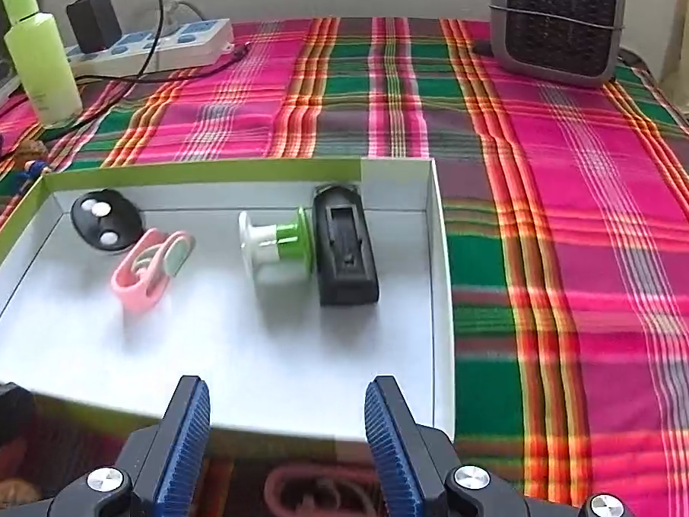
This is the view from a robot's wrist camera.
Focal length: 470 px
Which way should the wrist camera pan, left or right, to push the pink clip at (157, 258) out of the image soonest?
Right
If I flick the pink clip sideways toward whichever left-or-right border of the image is closest, does it go right or left?
Left
